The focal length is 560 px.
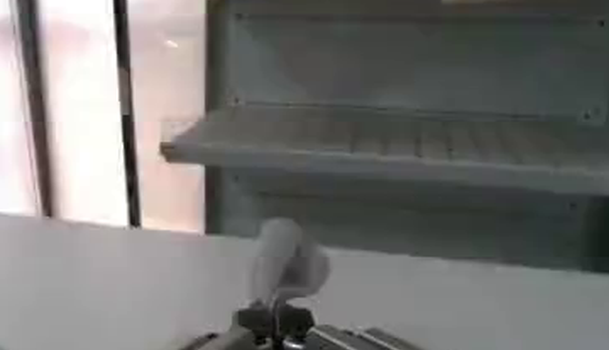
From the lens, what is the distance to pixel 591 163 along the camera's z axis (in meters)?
0.994

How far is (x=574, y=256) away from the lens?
4.360 ft

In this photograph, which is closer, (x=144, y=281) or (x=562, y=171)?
(x=144, y=281)

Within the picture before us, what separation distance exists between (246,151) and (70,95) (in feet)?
3.229

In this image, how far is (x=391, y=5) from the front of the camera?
1.282m

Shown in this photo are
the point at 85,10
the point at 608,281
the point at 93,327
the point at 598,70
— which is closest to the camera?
the point at 93,327

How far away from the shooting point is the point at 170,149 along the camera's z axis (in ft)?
3.476

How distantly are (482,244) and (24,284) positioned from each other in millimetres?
1148

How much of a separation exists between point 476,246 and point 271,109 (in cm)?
58.6

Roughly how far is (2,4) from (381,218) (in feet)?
4.429

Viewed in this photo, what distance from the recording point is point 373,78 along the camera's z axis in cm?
133.5

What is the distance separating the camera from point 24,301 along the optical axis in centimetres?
38.0

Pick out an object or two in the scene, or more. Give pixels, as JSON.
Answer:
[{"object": "shirt", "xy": [286, 266]}]

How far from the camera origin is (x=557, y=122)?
1.264 meters

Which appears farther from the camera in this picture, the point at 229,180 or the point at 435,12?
the point at 229,180

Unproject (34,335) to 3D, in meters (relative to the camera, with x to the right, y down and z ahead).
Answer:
(-0.174, 0.103, 0.343)

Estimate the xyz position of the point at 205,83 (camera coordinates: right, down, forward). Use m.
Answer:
(-0.249, -0.226, 1.388)

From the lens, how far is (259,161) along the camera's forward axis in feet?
3.358
